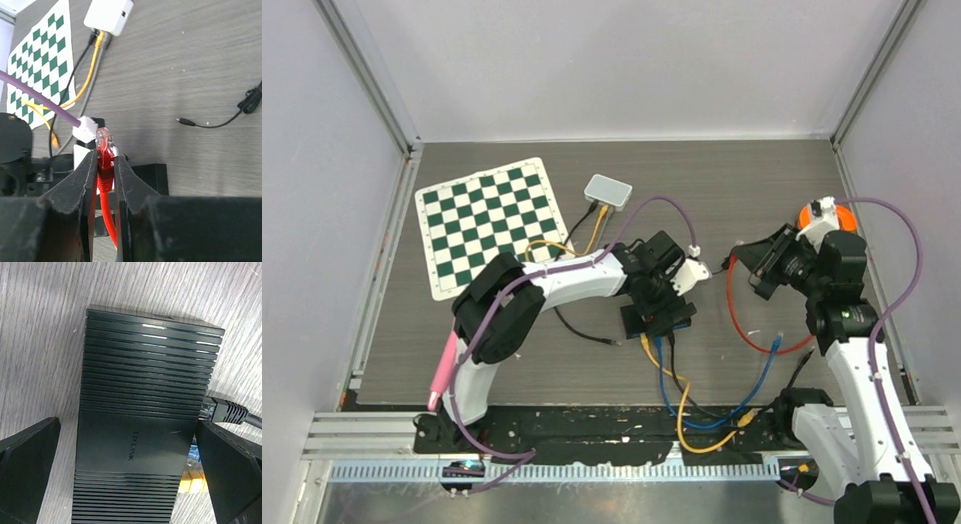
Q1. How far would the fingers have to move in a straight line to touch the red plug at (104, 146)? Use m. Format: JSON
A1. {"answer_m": 0.015}

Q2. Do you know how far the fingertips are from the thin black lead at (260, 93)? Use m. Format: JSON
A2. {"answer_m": 0.227}

